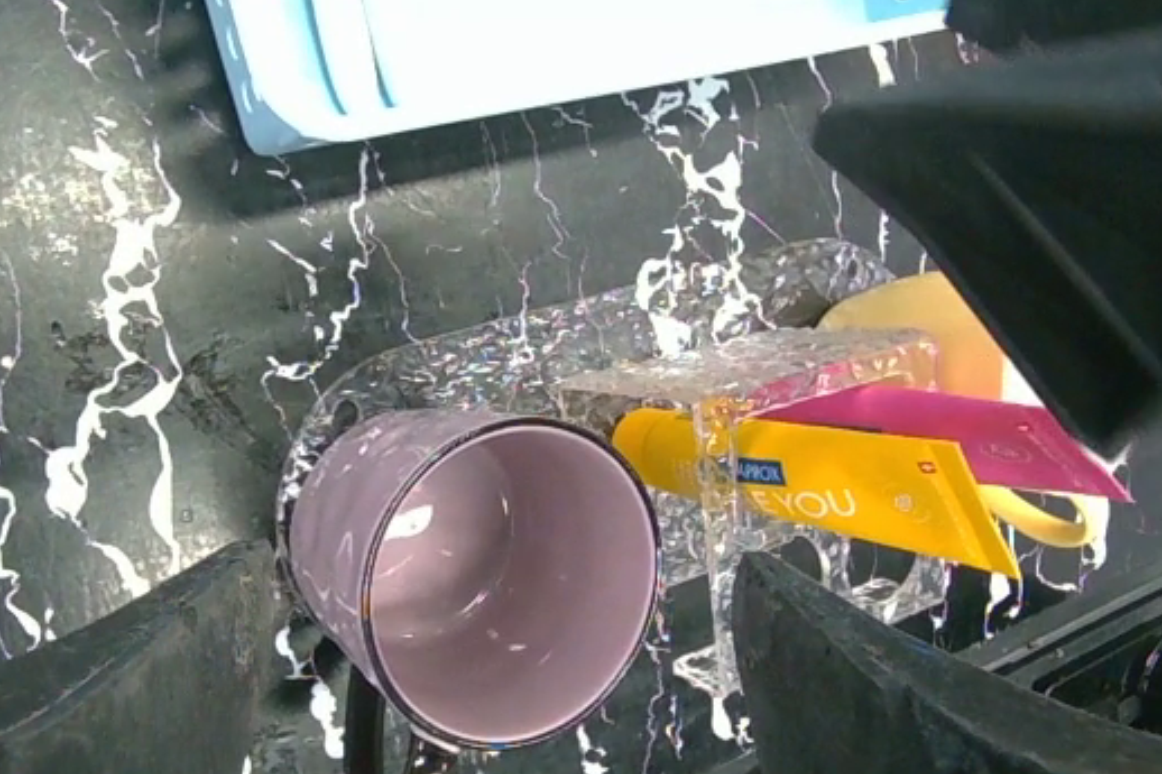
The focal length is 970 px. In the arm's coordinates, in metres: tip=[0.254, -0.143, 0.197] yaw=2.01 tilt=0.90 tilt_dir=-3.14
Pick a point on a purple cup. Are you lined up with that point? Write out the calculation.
Purple cup: at (474, 561)
Where the gripper would land if lowered vertically: (239, 464)
Gap right in the picture ≈ 0.074 m
Gap up in the picture ≈ -0.035 m
Picture right, in the arm's axes = (cos(yaw), sin(yaw)) = (cos(2.01), sin(2.01)) = (-0.425, 0.905)
Picture up, in the arm's axes = (-sin(yaw), cos(yaw)) = (-0.905, -0.425)
Move = gap right × picture right + gap up × picture up = 0.074 × (-0.425, 0.905) + (-0.035) × (-0.905, -0.425) = (0.000, 0.082) m
Target = tip + move = (0.254, -0.143) + (0.000, 0.082) = (0.254, -0.061) m
Distance to move = √(0.000² + 0.082²) = 0.082 m
Lined up (within 0.02 m)? 0.082 ≥ 0.02, so no
